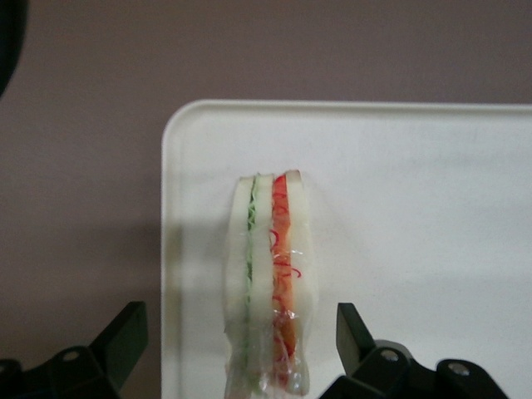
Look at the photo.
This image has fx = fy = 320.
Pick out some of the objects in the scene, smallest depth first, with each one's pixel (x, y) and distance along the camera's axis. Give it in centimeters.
- wrapped sandwich: [270, 292], 17.6 cm
- white tray: [421, 214], 24.1 cm

